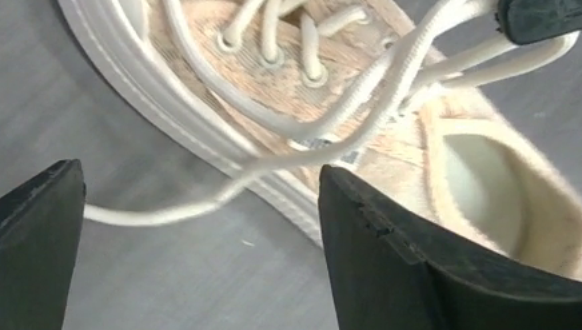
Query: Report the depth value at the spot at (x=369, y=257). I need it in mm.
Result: 111 millimetres
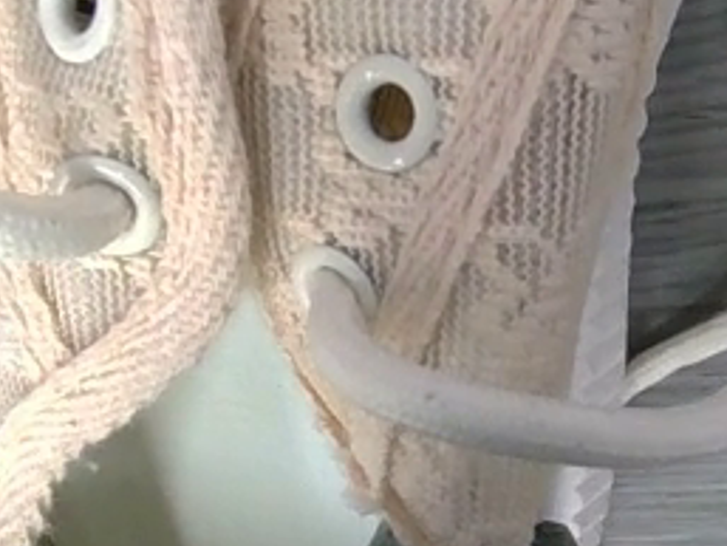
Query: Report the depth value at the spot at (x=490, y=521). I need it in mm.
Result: 107 millimetres
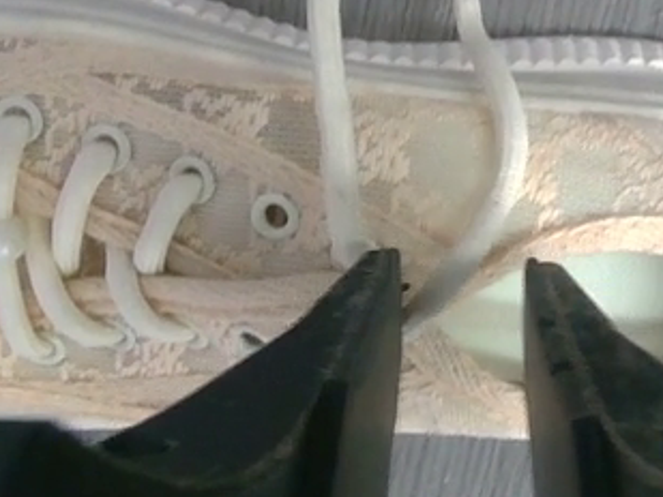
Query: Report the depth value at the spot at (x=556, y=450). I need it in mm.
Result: 92 millimetres
